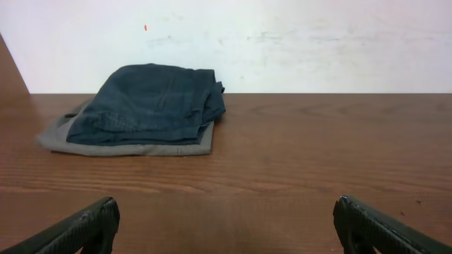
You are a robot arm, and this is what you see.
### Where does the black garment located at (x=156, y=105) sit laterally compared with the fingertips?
It's 5.5 inches to the left.

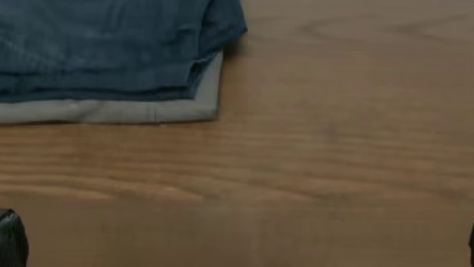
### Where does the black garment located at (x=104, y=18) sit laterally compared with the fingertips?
It's 5.5 inches to the left.

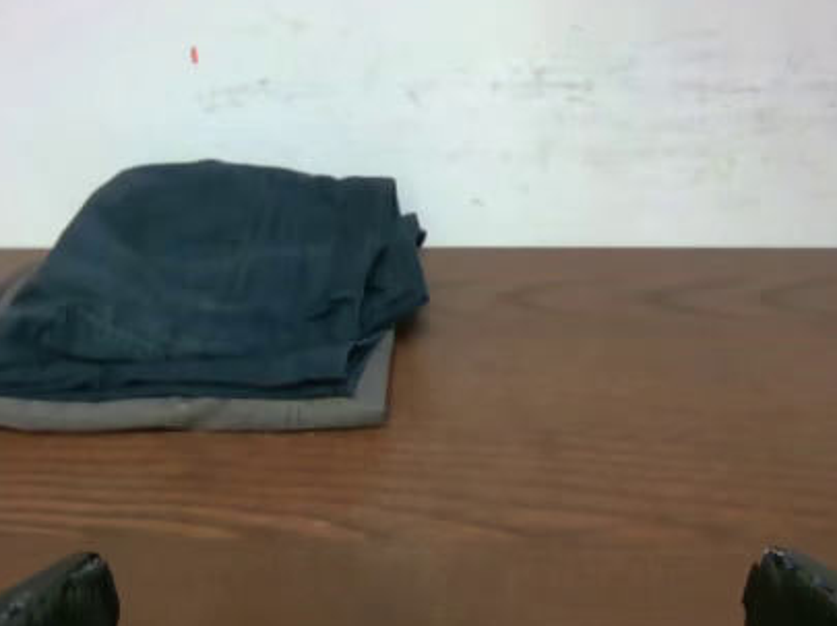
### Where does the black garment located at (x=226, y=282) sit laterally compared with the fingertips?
It's 5.5 inches to the left.

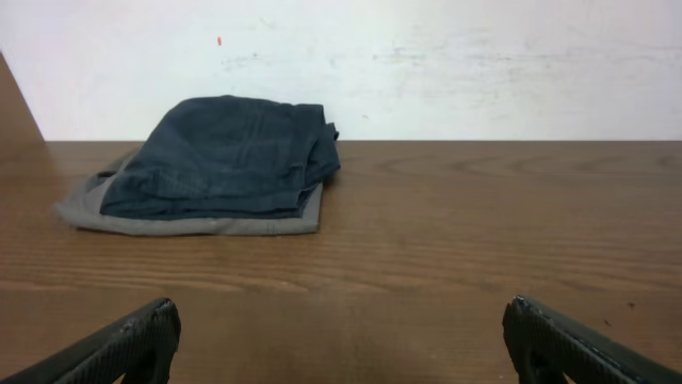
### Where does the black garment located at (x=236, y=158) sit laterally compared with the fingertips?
It's 5.5 inches to the left.

